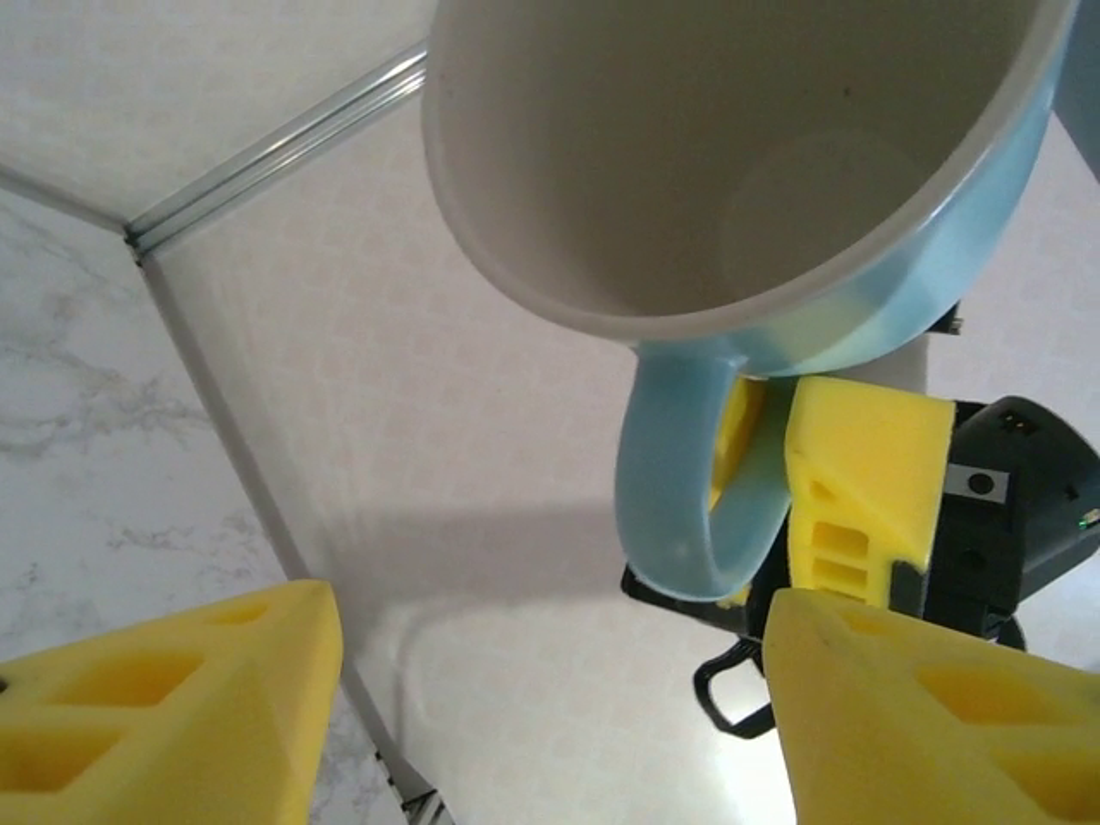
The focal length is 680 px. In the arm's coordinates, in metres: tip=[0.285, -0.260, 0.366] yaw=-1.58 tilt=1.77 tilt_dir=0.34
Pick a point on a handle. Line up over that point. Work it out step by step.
Handle: at (693, 554)
Where the gripper would land: (554, 619)
Gap right in the picture: about 0.001 m
Gap up in the picture: about -0.001 m
Picture right, in the arm's axes = (cos(yaw), sin(yaw)) = (cos(-1.58), sin(-1.58)) = (-0.009, -1.000)
Picture up, in the arm's axes = (-sin(yaw), cos(yaw)) = (1.000, -0.009)
Move = gap right * picture right + gap up * picture up = 0.001 * (-0.009, -1.000) + (-0.001) * (1.000, -0.009) = (-0.001, -0.001) m
Target = tip + move = (0.285, -0.260) + (-0.001, -0.001) = (0.284, -0.261) m
Distance to move = sqrt((-0.001)^2 + (-0.001)^2) = 0.001 m
Lined up already (within 0.02 m)? 0.001 < 0.02, so yes
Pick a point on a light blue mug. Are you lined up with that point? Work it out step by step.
Light blue mug: at (727, 188)
Where the gripper would land: (554, 619)
Gap right in the picture: about -0.043 m (measured in the arm's xy plane; from this camera angle, the point appears right of the landing spot)
Gap up in the picture: about 0.059 m
Picture right, in the arm's axes = (cos(yaw), sin(yaw)) = (cos(-1.58), sin(-1.58)) = (-0.009, -1.000)
Picture up, in the arm's axes = (-sin(yaw), cos(yaw)) = (1.000, -0.009)
Move = gap right * picture right + gap up * picture up = -0.043 * (-0.009, -1.000) + 0.059 * (1.000, -0.009) = (0.059, 0.042) m
Target = tip + move = (0.285, -0.260) + (0.059, 0.042) = (0.344, -0.218) m
Distance to move = sqrt(0.059^2 + 0.042^2) = 0.072 m
Lined up (within 0.02 m)? 0.072 >= 0.02, so no
